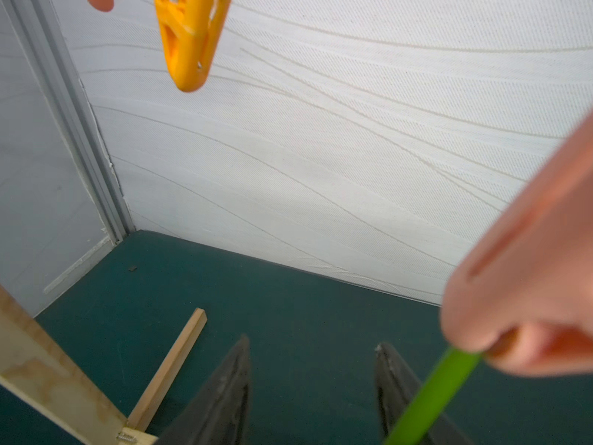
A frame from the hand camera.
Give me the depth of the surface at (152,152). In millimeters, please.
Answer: 398 millimeters
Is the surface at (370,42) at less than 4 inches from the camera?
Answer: No
